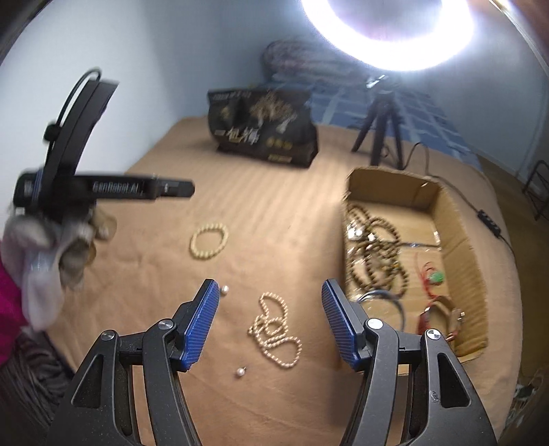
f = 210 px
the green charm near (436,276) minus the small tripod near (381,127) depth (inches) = -2.8
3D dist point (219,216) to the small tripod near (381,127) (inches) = 11.8
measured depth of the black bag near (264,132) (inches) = 14.5
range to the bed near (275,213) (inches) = 12.4
